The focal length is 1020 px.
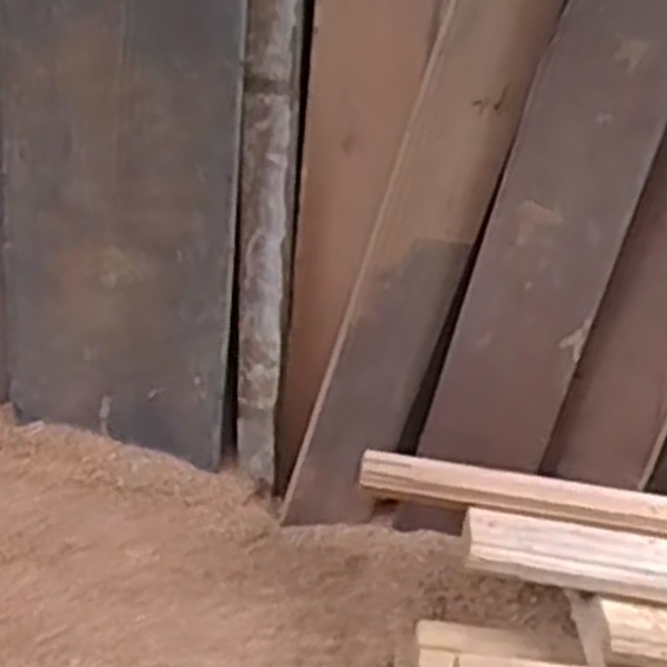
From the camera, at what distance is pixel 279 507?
1.225 metres

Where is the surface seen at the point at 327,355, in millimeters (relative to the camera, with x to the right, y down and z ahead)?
(-6, 25, 1154)

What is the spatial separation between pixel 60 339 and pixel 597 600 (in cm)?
67.2

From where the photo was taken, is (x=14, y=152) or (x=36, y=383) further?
(x=36, y=383)

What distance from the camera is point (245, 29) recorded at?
998 mm

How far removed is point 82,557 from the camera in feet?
3.972

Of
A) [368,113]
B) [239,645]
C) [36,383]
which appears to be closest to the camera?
[368,113]

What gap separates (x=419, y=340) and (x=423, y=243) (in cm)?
11.6

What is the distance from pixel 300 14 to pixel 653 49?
33.8 cm

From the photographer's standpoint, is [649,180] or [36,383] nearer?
[649,180]

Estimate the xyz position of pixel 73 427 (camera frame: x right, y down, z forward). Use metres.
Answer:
(-0.321, 0.116, 1.265)

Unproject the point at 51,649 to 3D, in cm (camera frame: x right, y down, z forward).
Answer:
(-30.8, 34.5, 113.2)

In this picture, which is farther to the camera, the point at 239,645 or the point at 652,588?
the point at 239,645

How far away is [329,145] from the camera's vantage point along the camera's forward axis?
3.476ft

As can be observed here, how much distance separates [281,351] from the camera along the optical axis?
3.870 ft

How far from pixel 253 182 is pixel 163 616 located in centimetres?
49.4

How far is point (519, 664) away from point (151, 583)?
440 mm

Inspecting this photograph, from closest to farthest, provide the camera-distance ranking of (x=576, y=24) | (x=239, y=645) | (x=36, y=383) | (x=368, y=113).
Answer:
(x=576, y=24)
(x=368, y=113)
(x=239, y=645)
(x=36, y=383)

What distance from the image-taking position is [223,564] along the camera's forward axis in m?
1.201

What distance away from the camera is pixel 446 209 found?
1.061 metres

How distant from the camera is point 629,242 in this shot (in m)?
1.028

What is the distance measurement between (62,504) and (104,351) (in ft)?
0.634

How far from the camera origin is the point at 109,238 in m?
1.143
